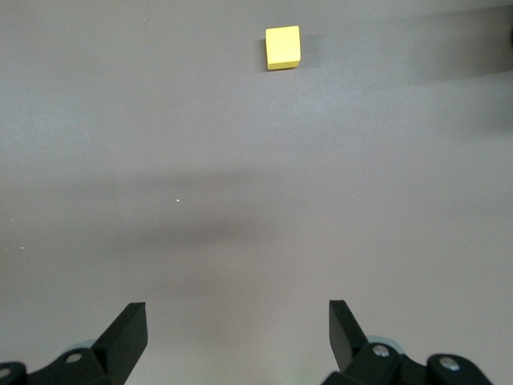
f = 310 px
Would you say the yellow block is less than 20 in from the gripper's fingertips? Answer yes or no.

Yes

